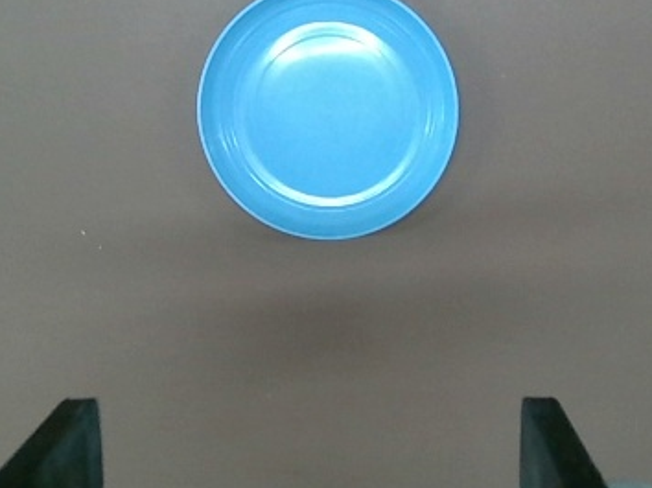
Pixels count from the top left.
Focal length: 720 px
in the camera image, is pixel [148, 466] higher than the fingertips No.
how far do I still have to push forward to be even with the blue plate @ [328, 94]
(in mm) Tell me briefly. Approximately 398 millimeters.
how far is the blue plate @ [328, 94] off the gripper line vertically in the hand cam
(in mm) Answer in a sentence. It's 66 millimeters up.
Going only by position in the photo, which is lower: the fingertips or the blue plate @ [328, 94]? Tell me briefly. The fingertips are lower in the photo.
